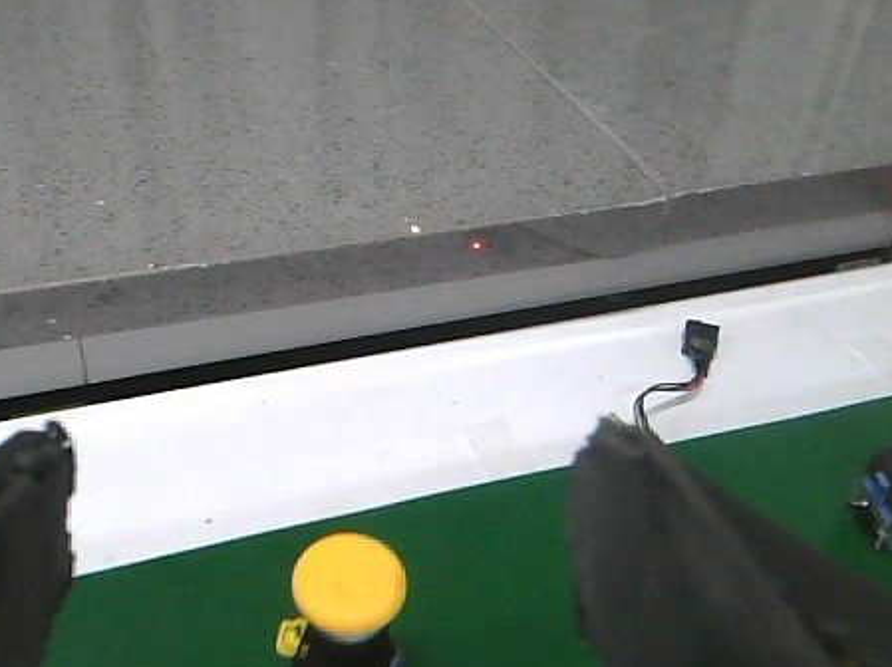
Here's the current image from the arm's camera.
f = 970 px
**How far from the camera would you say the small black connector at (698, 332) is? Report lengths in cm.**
About 63.9 centimetres from the camera.

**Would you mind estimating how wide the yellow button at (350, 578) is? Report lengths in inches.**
It measures about 1.5 inches.

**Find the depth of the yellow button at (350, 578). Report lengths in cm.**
I'd say 32.3 centimetres.

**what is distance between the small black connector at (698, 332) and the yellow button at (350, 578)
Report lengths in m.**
About 0.398 metres, straight-line.

